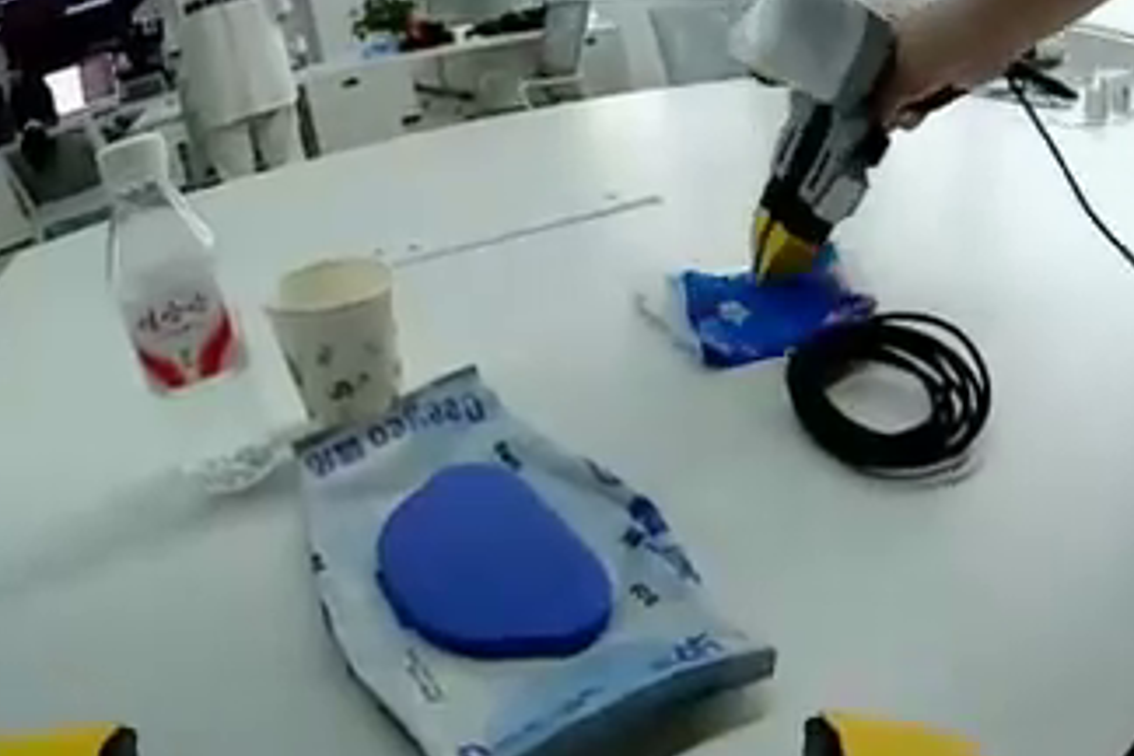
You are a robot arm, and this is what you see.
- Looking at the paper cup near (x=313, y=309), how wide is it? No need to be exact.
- about 55 millimetres
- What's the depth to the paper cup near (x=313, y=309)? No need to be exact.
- about 325 millimetres
